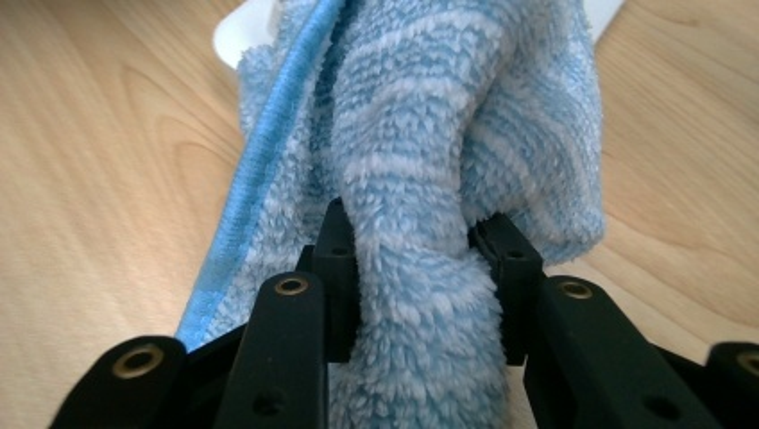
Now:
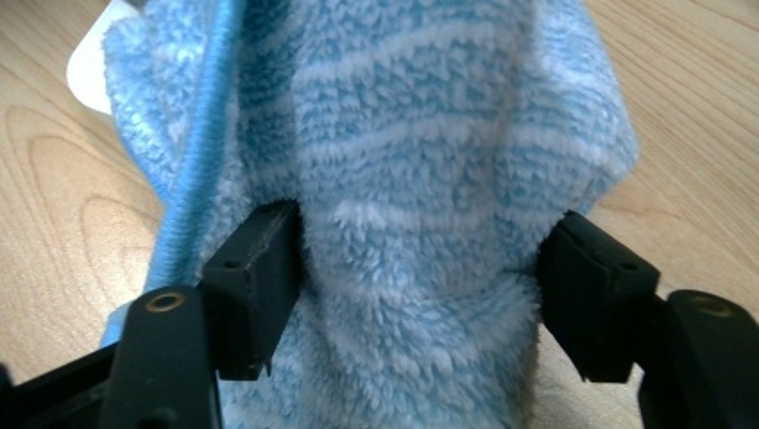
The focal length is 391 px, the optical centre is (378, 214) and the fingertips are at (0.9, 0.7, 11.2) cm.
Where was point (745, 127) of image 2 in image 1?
out of view
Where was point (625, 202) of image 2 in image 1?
[678, 237]
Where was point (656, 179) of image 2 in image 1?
[703, 220]
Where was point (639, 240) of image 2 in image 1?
[690, 270]
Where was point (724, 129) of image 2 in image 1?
out of view
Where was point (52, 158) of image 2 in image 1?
[195, 161]
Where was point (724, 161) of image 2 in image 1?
out of view
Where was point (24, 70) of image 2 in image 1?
[173, 87]
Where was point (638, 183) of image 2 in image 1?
[687, 221]
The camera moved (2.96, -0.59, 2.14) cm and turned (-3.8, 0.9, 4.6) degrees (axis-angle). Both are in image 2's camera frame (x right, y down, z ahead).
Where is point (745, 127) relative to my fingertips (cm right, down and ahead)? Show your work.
In image 1: out of view, so can't triangulate
Depth by eye ≈ 13.4 cm
Right of the camera = (x − centre x) × depth / focal length = (745 − 378) × 13.4 / 391 = 12.6 cm
Down from the camera = (y − centre y) × depth / focal length = (127 − 214) × 13.4 / 391 = -3.0 cm
From the fingertips = (right, down, depth) − fingertips = (12.6, -3.0, 13.4) − (0.9, 0.7, 11.2) = (11.7, -3.7, 2.2) cm
Between the fingers? no
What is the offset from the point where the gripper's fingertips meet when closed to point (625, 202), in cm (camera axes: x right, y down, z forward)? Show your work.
In image 1: (678, 237)
Lens distortion: small
With the camera's turn undone = (678, 237) rotated by (3.8, -0.9, -4.6) degrees = (668, 187)
Shift in x = 668 − 625 = 43 px
Pixels from centre = 668 − 378 = 290 px
Depth = (focal length × move right − pixels from centre × move ahead) / shift = (391 × 2.96 − 290 × 2.14) / 43 = (1157.36 − 620.6) / 43 = 536.76 / 43 = 12.5 cm
Right of the camera = (x − centre x) × depth / focal length = (625 − 378) × 12.5 / 391 = 7.9 cm
Down from the camera = (y − centre y) × depth / focal length = (202 − 214) × 12.5 / 391 = -0.4 cm
From the fingertips = (right, down, depth) − fingertips = (7.9, -0.4, 12.5) − (0.9, 0.7, 11.2) = (7.0, -1.1, 1.3) cm
Between the fingers? no
